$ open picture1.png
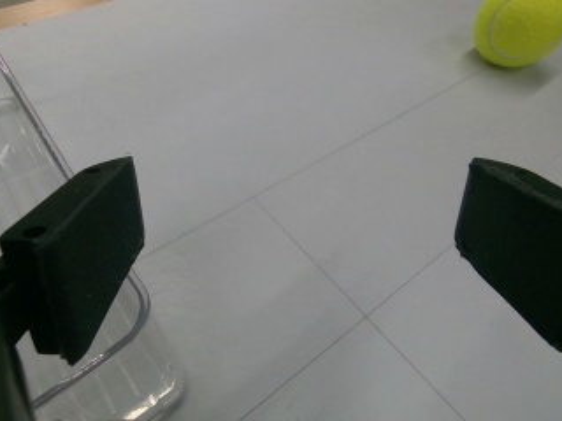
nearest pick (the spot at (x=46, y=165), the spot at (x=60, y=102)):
the spot at (x=46, y=165)
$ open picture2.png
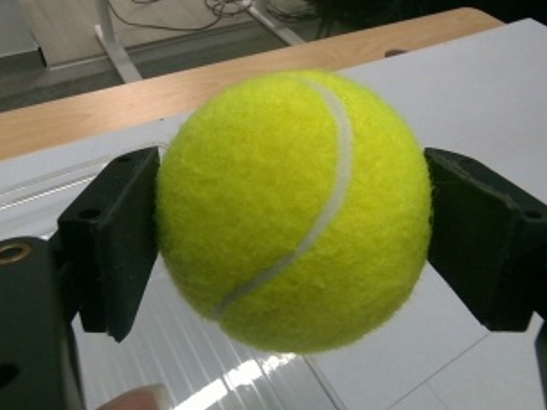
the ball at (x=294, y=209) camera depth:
8.0 cm
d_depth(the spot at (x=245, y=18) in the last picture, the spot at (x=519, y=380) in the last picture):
185.6 cm
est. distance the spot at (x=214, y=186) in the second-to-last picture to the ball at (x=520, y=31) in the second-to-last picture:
25.4 cm
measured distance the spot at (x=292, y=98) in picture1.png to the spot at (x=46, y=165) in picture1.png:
17.1 cm
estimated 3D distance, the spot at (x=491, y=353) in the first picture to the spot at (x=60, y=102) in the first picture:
30.8 cm
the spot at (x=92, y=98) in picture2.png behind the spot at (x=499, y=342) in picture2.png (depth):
16.1 cm
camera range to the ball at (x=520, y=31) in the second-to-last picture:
28.2 cm
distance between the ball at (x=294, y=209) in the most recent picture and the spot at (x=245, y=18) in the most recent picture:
225.4 cm
